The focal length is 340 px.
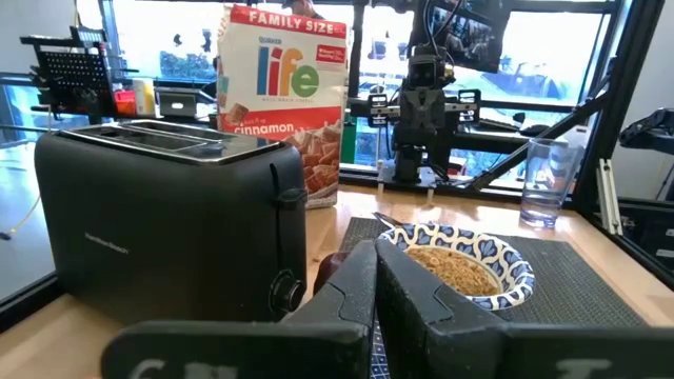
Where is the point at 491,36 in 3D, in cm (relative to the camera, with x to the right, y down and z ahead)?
(59.9, -62.1, 133.7)

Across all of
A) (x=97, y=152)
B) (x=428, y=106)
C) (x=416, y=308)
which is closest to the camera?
(x=416, y=308)

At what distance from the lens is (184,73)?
11.823 feet

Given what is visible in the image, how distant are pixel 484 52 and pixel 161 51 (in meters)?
3.422

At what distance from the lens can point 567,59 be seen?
3202 millimetres

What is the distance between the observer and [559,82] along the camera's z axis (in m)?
3.272

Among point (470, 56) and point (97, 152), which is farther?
point (470, 56)

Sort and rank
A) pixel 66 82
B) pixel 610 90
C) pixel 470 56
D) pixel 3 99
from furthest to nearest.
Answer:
pixel 3 99, pixel 66 82, pixel 470 56, pixel 610 90

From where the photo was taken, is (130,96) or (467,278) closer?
(467,278)

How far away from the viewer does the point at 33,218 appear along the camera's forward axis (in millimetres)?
2434

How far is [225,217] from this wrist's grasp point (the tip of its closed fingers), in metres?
0.156

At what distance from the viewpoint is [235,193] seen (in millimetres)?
238

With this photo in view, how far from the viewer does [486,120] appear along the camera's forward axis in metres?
1.231

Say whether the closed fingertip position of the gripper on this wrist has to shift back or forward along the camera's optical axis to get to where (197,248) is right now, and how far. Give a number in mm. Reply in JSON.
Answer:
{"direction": "forward", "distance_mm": 131}

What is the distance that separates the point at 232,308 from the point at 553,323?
339 mm

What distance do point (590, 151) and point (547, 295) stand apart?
403 millimetres

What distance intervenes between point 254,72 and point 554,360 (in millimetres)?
534

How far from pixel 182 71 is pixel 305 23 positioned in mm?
3633

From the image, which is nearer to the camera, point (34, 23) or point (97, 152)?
point (97, 152)

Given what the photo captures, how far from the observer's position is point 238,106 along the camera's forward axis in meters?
0.516

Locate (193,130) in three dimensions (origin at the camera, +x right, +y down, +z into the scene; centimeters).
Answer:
(-14.5, -6.2, 33.5)

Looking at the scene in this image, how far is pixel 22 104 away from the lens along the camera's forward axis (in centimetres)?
358.9

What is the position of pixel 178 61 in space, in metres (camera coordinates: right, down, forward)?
(-1.704, -1.388, 3.567)

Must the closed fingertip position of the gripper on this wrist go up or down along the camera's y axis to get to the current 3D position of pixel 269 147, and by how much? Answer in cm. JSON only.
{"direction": "up", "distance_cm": 5.9}

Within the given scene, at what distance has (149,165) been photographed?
0.799 ft

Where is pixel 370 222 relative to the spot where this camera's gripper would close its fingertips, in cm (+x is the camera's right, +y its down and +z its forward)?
(4.2, 3.2, 47.9)

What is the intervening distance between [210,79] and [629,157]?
4.083 metres
